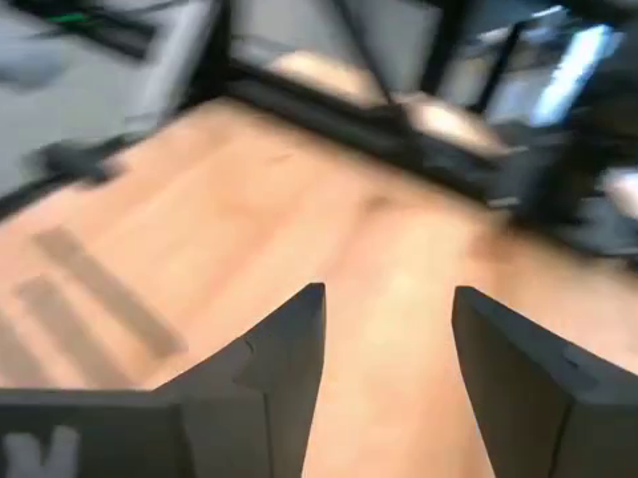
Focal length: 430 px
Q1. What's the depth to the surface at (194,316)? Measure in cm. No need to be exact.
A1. The z-distance from the camera to the surface at (194,316) is 27 cm.

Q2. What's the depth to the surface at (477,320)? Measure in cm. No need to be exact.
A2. The z-distance from the camera to the surface at (477,320) is 9 cm.

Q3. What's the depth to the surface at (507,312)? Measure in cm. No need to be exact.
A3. The z-distance from the camera to the surface at (507,312) is 9 cm.

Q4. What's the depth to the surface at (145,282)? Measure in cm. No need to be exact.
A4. The z-distance from the camera to the surface at (145,282) is 28 cm.

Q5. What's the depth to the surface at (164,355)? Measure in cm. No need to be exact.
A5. The z-distance from the camera to the surface at (164,355) is 25 cm.

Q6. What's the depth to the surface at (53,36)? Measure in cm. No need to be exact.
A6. The z-distance from the camera to the surface at (53,36) is 49 cm.

